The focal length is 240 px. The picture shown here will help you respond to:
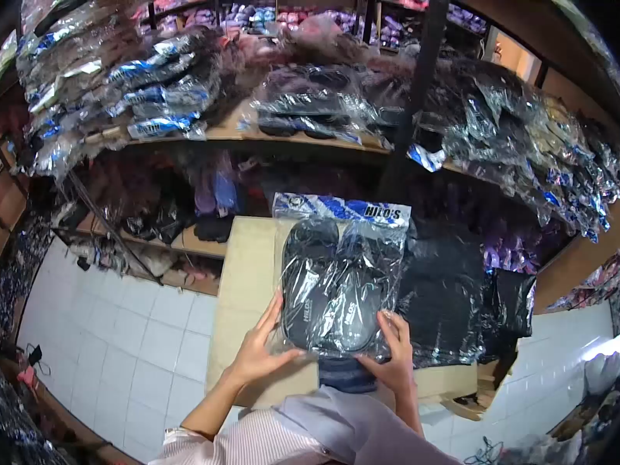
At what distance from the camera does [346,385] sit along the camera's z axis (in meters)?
0.43

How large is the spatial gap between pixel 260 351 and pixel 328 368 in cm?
21.5

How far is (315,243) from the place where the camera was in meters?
0.39

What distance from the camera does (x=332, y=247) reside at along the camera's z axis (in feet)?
1.28

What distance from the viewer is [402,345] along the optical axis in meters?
0.32

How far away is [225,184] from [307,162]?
342mm

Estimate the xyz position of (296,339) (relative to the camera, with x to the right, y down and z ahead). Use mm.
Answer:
(-19, 159, 330)

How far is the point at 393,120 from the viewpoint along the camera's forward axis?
0.42 m

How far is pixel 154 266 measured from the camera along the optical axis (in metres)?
1.27

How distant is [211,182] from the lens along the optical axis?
3.002 feet

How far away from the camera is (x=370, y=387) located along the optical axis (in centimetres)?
41.9

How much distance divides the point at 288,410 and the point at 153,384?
1376 millimetres

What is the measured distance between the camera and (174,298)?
1.34 metres

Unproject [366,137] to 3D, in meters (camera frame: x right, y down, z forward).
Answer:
(0.130, -0.216, 0.505)

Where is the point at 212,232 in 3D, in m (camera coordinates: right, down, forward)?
(-0.399, 0.000, 0.927)

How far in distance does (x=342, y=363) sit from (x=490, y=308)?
2.367 ft
